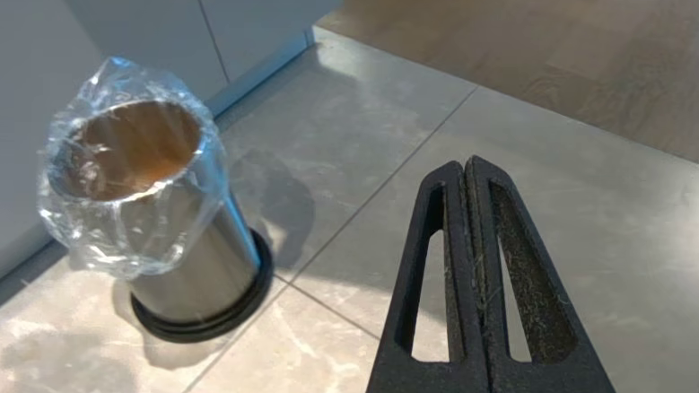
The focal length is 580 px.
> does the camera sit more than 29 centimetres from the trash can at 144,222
yes
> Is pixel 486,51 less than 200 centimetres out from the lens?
yes
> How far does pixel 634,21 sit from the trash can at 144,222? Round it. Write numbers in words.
one hundred sixteen centimetres
